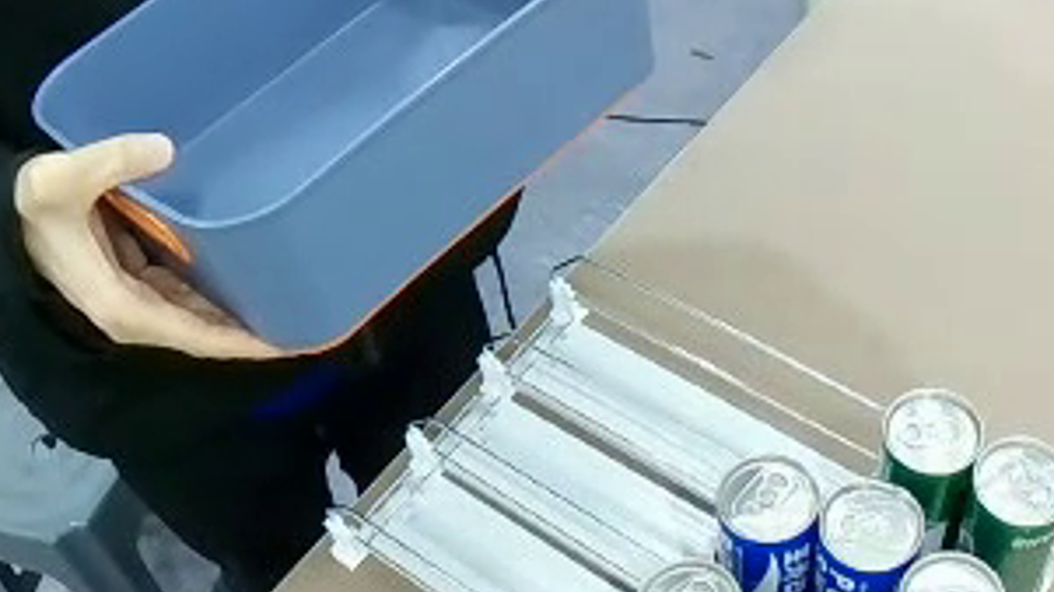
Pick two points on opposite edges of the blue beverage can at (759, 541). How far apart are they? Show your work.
Real size ≈ 4.3 cm
Edges: (726, 541), (814, 541)
Size in the image = 814 − 726 = 88 px
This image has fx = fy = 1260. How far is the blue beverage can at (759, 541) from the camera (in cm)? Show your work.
Depth = focal length × real size ÷ size in the image = 1260 × 4.3 ÷ 88 = 61.6 cm
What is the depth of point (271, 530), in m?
1.073
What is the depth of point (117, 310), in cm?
55.9
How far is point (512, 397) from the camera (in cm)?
83.5
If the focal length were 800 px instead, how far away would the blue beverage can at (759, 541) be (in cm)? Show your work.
Depth = focal length × real size ÷ size in the image = 800 × 4.3 ÷ 88 = 39.1 cm
